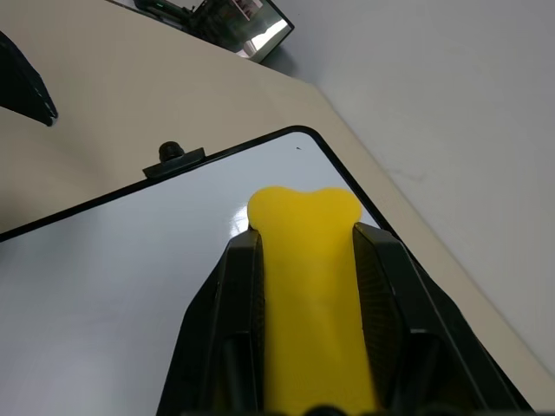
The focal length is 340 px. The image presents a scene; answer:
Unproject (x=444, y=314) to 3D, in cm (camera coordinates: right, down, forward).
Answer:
(3.2, 2.0, 6.4)

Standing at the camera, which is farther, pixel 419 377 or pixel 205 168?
pixel 205 168

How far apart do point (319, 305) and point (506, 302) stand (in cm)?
57.3

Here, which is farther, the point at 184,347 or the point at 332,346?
the point at 332,346

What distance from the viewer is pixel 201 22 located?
0.812 meters

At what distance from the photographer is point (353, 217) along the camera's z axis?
0.340ft

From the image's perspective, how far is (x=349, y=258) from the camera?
96 mm

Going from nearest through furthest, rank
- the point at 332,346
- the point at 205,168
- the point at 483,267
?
1. the point at 332,346
2. the point at 205,168
3. the point at 483,267

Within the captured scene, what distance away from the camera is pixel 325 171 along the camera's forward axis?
0.525ft

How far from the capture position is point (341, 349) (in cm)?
8.2

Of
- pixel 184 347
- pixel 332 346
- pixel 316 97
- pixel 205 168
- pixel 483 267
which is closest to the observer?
pixel 184 347

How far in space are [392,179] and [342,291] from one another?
60.8 centimetres

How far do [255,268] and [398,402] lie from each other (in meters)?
0.039

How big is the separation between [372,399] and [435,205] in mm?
579

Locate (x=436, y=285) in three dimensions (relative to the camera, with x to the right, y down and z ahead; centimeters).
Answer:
(3.4, 1.6, 7.0)

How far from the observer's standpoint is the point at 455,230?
569 mm

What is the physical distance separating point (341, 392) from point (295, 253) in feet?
0.118

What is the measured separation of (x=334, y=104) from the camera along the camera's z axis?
2.435 ft

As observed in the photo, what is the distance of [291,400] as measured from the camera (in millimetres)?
77

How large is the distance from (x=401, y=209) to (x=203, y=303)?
1.979 feet

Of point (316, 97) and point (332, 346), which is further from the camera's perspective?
point (316, 97)

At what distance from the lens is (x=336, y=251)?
97 mm

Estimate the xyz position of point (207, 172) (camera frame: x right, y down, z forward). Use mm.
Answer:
(-30, -16, 160)
